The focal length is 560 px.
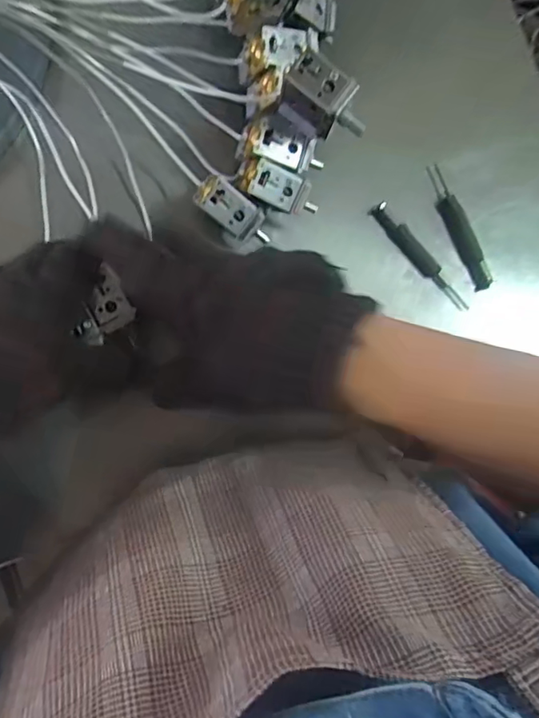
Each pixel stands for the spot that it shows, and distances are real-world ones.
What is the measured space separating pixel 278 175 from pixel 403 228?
0.111 m

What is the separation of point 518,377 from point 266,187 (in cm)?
18.8

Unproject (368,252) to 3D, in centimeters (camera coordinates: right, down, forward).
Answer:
(7.3, -7.9, 41.8)

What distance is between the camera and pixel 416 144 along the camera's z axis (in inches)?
17.28

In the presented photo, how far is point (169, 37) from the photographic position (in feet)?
1.274

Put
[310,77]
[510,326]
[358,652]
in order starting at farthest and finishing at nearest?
[510,326], [310,77], [358,652]

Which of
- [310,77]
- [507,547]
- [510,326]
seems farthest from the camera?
[510,326]

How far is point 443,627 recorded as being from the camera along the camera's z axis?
8.01 inches

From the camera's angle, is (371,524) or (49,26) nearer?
(371,524)

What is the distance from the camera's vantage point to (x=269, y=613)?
233 millimetres

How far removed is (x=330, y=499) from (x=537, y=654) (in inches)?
3.99

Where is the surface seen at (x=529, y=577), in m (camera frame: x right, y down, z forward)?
(0.101, 0.085, 0.220)

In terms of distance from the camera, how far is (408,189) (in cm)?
42.9

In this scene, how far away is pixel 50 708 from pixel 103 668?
0.022 meters

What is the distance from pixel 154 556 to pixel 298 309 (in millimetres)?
130

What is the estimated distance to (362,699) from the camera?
176 millimetres

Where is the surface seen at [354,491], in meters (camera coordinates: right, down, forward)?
(0.041, 0.063, 0.269)

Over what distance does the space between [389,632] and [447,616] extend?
0.024 meters

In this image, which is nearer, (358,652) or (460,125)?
(358,652)

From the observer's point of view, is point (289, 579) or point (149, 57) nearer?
point (289, 579)

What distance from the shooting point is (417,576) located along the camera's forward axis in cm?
22.0

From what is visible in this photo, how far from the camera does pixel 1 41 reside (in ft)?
1.246

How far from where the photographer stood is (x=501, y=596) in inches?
8.26
